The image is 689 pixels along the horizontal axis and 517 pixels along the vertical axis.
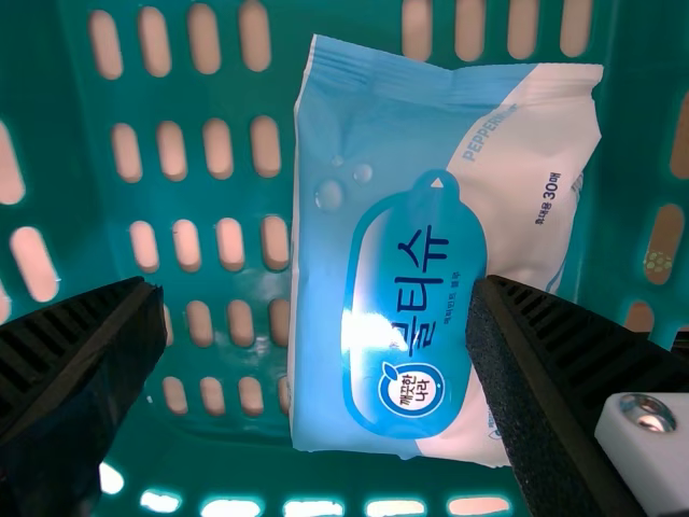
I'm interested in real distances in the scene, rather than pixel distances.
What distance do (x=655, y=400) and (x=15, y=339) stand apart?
0.378 feet

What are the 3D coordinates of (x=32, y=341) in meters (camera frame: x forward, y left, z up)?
(0.083, 0.062, -0.018)

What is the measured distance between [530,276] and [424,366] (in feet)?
0.136

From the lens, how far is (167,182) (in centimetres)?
16.3

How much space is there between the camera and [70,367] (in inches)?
3.08

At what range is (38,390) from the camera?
0.236 feet

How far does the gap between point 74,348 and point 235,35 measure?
0.115 meters

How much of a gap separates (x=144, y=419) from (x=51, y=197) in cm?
10.7

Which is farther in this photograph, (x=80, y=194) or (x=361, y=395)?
(x=80, y=194)

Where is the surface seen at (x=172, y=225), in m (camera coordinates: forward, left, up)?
(0.168, 0.069, 0.011)

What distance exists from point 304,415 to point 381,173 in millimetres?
86

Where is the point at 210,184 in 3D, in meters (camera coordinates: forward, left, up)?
(0.162, 0.052, 0.026)

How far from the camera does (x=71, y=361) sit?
8.0cm

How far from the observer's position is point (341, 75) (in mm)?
116

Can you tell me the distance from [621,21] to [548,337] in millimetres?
118

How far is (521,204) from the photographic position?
0.115 meters

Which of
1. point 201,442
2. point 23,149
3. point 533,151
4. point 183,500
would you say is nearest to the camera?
point 533,151

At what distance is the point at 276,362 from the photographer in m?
0.186

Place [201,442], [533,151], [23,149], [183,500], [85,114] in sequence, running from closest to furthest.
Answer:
[533,151] < [23,149] < [85,114] < [183,500] < [201,442]

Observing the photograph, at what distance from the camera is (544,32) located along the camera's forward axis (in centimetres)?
14.2

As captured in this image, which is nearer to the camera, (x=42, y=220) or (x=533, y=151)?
(x=533, y=151)

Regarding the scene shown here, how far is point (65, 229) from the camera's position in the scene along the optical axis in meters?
0.149

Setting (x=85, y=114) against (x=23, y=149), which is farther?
(x=85, y=114)
